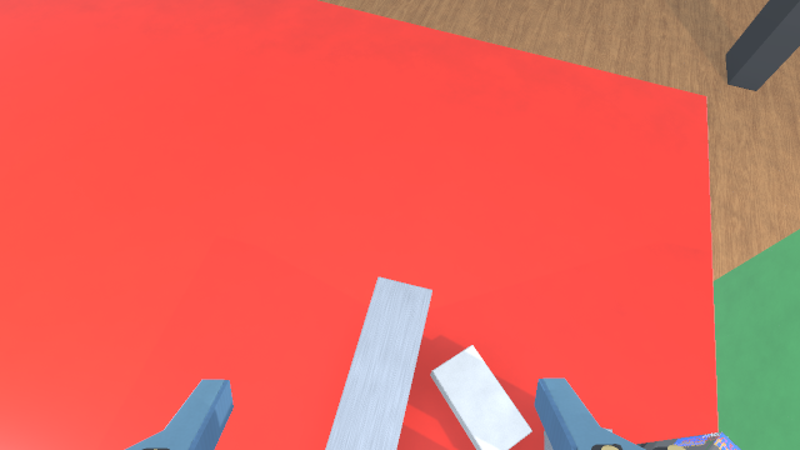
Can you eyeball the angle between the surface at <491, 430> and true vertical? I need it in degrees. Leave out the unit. 90
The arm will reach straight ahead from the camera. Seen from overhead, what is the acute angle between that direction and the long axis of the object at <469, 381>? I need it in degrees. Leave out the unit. 34
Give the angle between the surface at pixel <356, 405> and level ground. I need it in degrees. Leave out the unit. 0
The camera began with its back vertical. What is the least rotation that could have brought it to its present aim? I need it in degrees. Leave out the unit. 59
